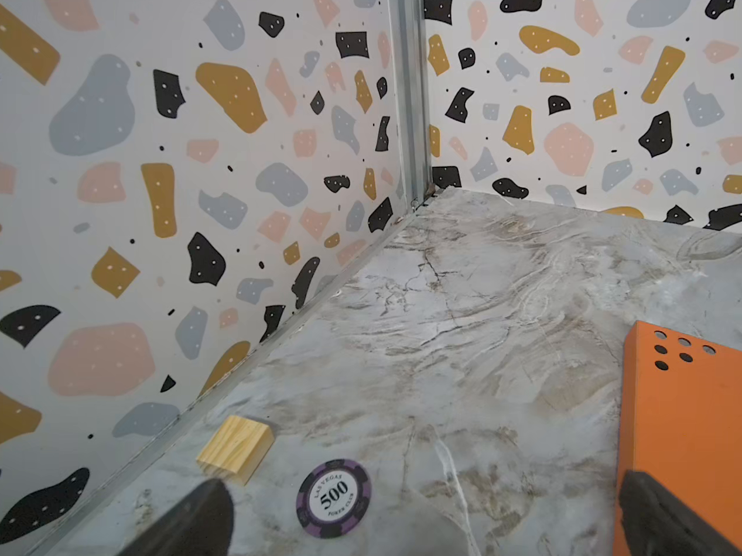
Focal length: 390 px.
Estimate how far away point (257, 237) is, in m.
0.363
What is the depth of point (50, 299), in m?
0.237
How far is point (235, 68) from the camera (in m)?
0.314
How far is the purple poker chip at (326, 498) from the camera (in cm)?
21.6
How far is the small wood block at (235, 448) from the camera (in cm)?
23.5
